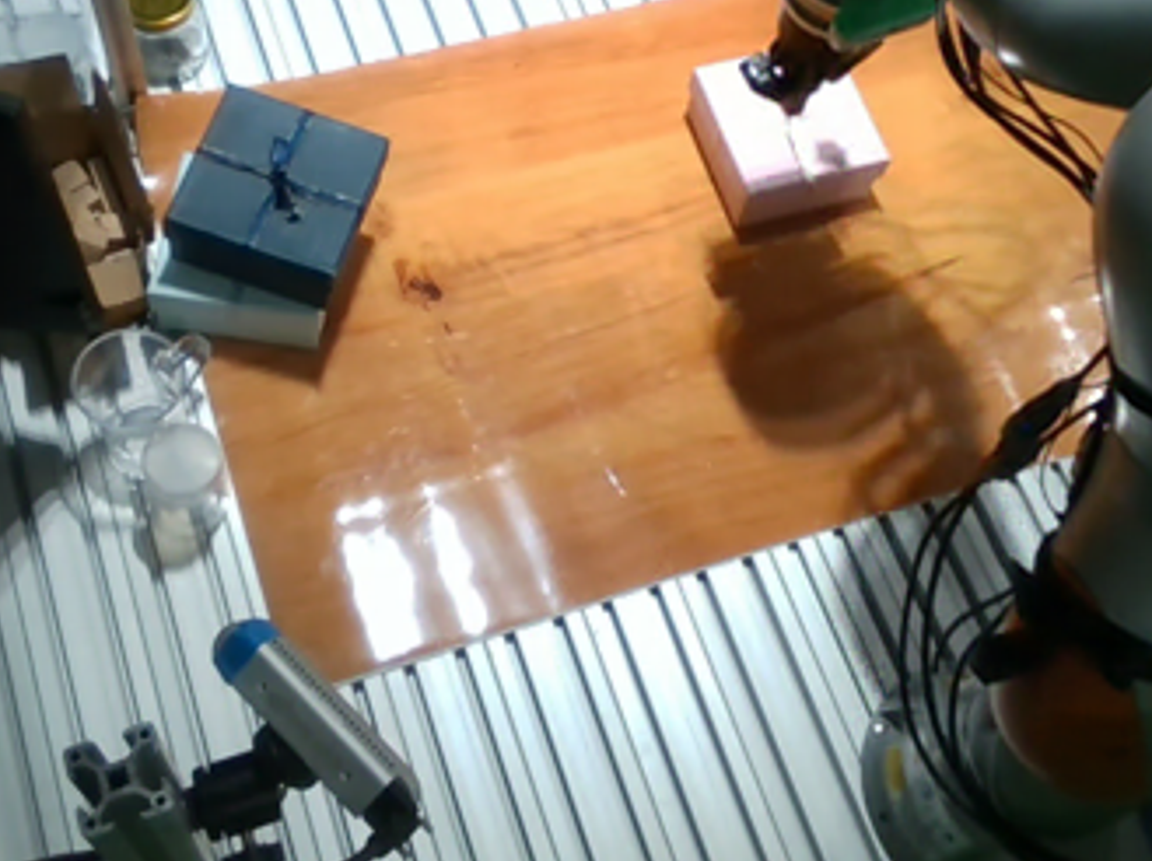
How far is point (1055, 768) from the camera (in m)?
0.969
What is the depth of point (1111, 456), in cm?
92.1
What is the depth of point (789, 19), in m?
1.261
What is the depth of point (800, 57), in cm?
130.2
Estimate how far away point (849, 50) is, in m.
1.264
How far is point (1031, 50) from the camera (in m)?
0.898
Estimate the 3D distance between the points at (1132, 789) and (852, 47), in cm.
59.6
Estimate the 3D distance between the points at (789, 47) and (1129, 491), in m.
0.515
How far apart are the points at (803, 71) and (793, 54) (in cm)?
2.7
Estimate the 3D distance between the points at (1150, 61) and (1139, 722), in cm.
38.5
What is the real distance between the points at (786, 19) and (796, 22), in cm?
1.7
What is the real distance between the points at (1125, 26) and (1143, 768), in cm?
44.0
